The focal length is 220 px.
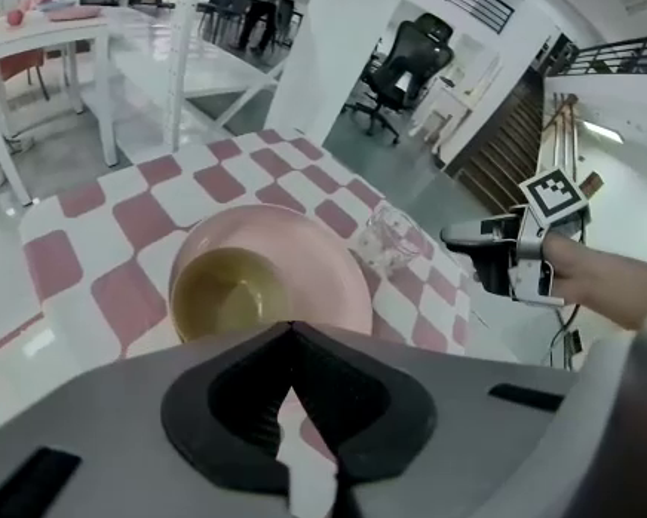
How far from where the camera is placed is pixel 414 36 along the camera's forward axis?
116.3 centimetres

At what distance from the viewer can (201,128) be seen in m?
1.018

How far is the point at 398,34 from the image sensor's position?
1205mm

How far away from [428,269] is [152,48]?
4.377ft

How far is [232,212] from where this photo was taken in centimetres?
27.5

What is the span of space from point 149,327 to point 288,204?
280 millimetres

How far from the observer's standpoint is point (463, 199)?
2.211 meters

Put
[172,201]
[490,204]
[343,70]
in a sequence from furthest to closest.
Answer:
[490,204] > [343,70] > [172,201]

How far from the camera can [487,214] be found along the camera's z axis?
7.781ft

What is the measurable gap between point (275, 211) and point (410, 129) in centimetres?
310.8

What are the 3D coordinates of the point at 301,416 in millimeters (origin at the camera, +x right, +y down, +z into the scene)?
(-18, 173, 228)

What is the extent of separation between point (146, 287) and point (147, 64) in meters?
0.895

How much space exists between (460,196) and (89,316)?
2.786 metres

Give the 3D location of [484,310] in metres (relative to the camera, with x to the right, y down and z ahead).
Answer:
(1.035, 0.363, 1.344)

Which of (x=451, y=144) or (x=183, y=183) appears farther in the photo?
(x=451, y=144)

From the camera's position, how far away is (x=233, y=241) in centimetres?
28.3

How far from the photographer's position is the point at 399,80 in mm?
1462

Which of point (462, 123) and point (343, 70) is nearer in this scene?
point (343, 70)

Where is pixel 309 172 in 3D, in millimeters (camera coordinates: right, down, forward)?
(-27, -184, 455)

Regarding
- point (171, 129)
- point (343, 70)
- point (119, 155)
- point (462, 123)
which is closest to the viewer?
point (171, 129)

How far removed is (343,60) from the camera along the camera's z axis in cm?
60.4

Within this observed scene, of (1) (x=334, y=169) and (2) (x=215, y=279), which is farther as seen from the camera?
(1) (x=334, y=169)

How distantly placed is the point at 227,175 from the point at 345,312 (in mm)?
290
